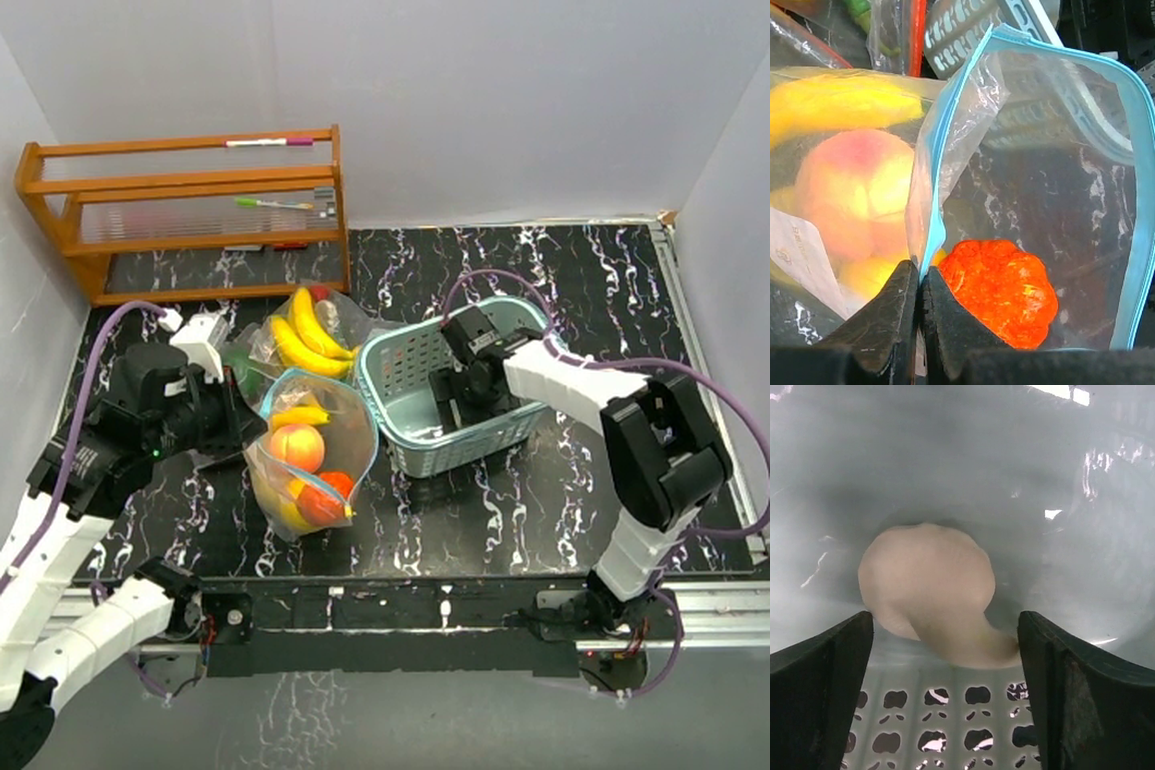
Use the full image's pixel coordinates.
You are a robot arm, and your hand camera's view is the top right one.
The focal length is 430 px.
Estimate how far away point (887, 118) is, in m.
0.245
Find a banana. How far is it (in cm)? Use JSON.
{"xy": [807, 116], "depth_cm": 24.1}
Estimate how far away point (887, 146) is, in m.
0.239
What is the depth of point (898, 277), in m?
0.129
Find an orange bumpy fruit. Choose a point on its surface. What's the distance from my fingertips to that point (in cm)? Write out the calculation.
Where the fingertips would meet: at (919, 271), depth: about 14.9 cm
Orange bumpy fruit: at (1000, 291), depth: about 24.0 cm
Ahead = object depth - fingertip depth = 24.0 - 14.9 = 9.1 cm
Right of the fingertips: about 4.4 cm
Down from the fingertips: about 2.3 cm
Total distance = sqrt(ahead^2 + right^2 + down^2) = sqrt(9.1^2 + 4.4^2 + 2.3^2) = 10.4 cm
